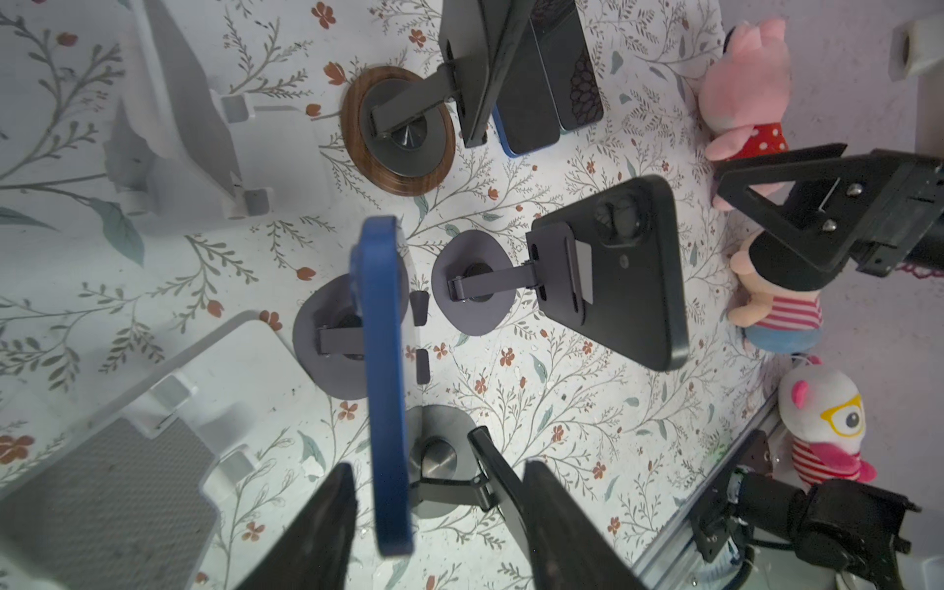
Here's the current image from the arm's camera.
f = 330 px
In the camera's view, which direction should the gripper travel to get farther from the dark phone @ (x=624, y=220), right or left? left
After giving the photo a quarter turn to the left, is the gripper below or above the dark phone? below
